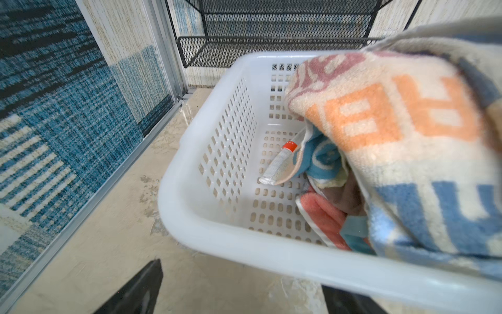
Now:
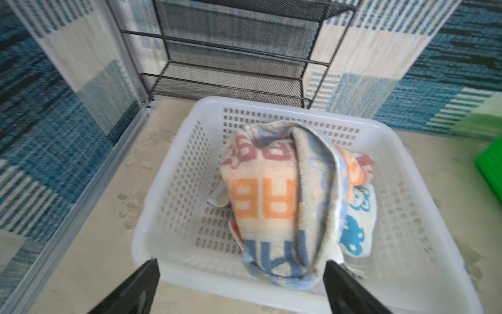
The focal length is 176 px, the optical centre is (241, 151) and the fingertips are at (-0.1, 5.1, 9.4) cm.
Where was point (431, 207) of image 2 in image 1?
out of view
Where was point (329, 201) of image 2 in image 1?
out of view
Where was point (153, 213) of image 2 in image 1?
[193, 156]
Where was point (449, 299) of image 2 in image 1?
out of view
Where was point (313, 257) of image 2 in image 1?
out of view
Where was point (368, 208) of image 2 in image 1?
out of view
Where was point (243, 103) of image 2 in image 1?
[298, 54]
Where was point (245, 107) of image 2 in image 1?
[300, 58]
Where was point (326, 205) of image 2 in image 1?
out of view
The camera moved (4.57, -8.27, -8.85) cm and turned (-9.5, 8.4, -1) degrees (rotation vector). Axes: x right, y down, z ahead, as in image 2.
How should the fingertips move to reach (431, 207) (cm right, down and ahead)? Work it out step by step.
In image 1: out of view, so can't triangulate
Depth ≈ 21.8 cm
Right of the camera ≈ 23.6 cm
Down from the camera ≈ 6.5 cm
From the fingertips = (right, down, depth) − fingertips = (23.6, 6.5, 21.8) − (-0.1, 5.1, 9.4) = (23.7, 1.4, 12.4) cm
Between the fingers? no
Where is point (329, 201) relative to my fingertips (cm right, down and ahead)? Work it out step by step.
In image 1: out of view, so can't triangulate
Depth ≈ 18.1 cm
Right of the camera ≈ 9.1 cm
Down from the camera ≈ 4.8 cm
From the fingertips = (right, down, depth) − fingertips = (9.1, 4.8, 18.1) − (-0.1, 5.1, 9.4) = (9.2, -0.3, 8.7) cm
Between the fingers? no
